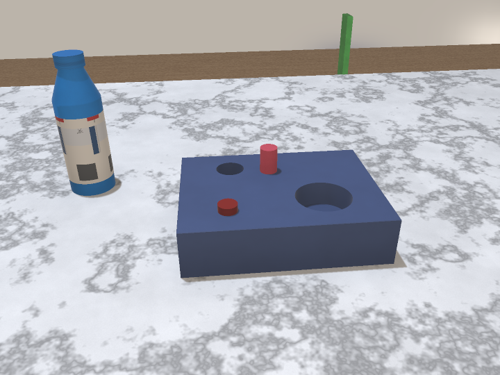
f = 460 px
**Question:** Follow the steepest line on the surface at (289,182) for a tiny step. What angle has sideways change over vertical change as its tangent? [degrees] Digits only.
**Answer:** 90

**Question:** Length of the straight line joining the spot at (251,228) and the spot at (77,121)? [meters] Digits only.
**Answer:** 0.229

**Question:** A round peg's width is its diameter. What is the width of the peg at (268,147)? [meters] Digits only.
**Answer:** 0.017

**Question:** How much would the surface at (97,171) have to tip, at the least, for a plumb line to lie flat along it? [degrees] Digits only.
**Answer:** 0

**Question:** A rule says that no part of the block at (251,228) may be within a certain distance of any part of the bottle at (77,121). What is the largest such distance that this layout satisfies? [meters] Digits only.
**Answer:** 0.088

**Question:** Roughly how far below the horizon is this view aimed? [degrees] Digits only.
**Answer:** 29

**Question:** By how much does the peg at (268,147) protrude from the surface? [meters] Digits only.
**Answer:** 0.026

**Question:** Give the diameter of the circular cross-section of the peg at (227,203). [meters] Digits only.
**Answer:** 0.018

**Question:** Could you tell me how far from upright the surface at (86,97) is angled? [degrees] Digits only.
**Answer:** 22

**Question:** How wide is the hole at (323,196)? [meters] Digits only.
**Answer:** 0.053

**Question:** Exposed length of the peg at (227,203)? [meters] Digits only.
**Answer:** 0.007

